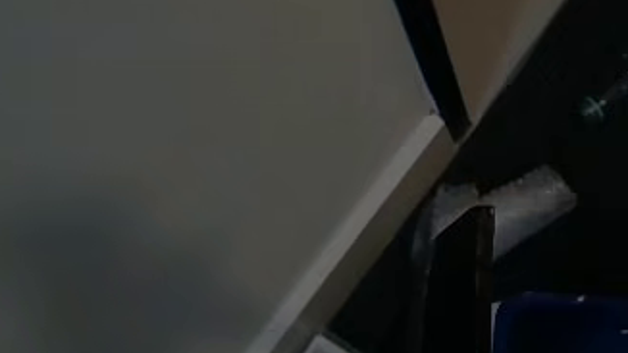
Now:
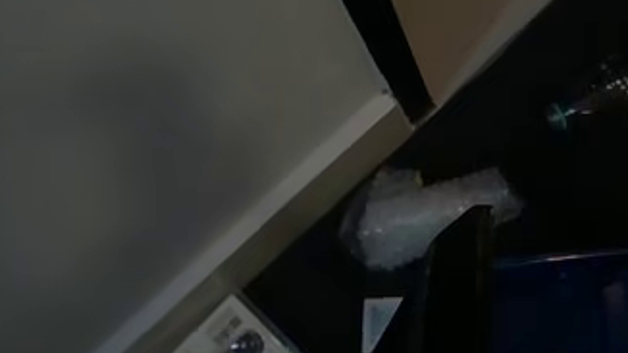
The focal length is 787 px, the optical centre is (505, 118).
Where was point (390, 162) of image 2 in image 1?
[444, 181]
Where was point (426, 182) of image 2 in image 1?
[483, 191]
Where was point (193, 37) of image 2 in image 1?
[290, 64]
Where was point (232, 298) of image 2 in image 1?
[318, 337]
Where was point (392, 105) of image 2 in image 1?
[439, 124]
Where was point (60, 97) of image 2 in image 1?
[189, 132]
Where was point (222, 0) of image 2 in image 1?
[312, 25]
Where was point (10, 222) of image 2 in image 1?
[146, 267]
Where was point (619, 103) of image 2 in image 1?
out of view
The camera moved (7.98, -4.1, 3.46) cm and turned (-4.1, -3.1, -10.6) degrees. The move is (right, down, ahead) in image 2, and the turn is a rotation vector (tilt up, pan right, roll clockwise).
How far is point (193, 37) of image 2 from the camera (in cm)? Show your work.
Match in image 1: (290, 64)
Lens distortion: small
Corrected for the turn = (290, 64) rotated by (4.1, 3.1, 10.6) degrees = (352, -26)
Parallax in x = 352 - 193 = 159 px
Pixels from centre = 352 - 505 = -153 px
Depth = (focal length * move right - pixels from centre * move ahead) / parallax = (787 * 7.98 - (-153) * 3.46) / 159 = (6280.26 - (-529.38)) / 159 = 6809.64 / 159 = 42.8 cm
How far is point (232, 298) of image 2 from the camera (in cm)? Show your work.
Match in image 1: (318, 337)
Lens distortion: small
Corrected for the turn = (318, 337) rotated by (4.1, 3.1, 10.6) degrees = (334, 242)
Parallax in x = 334 - 232 = 102 px
Pixels from centre = 334 - 505 = -171 px
Depth = (focal length * move right - pixels from centre * move ahead) / parallax = (787 * 7.98 - (-171) * 3.46) / 102 = (6280.26 - (-591.66)) / 102 = 6871.92 / 102 = 67.4 cm
